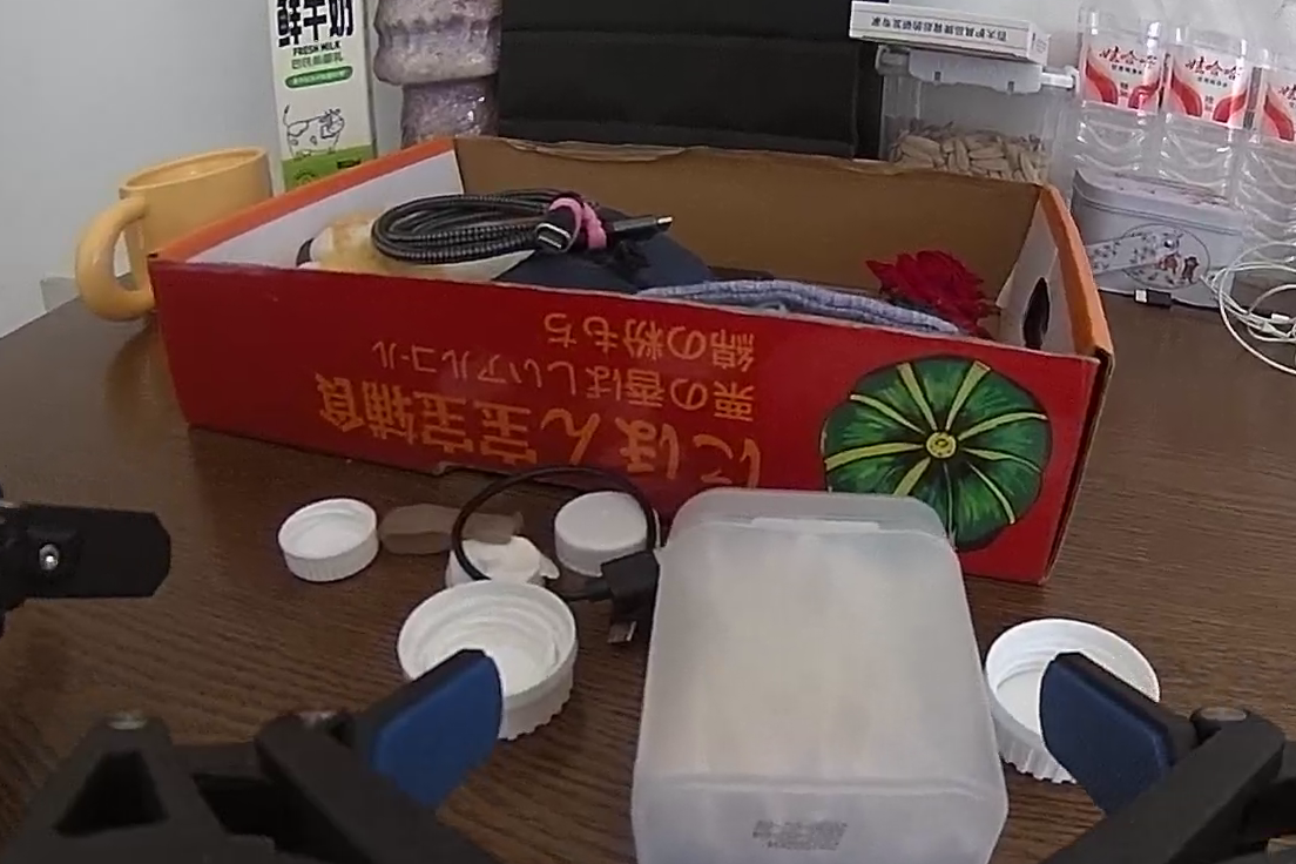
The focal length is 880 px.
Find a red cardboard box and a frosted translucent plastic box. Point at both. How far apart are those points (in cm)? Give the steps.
Red cardboard box: at (372, 366), depth ≈ 25.0 cm
Frosted translucent plastic box: at (816, 748), depth ≈ 13.0 cm
Difference across the image ≈ 15.0 cm
Depth difference = 25.0 - 13.0 = 12.0 cm
Distance = √(difference across the image² + depth difference²) = √(15.0² + 12.0²) = 19.2 cm
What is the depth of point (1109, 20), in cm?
49.5
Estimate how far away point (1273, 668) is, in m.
0.207
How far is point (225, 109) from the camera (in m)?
0.741
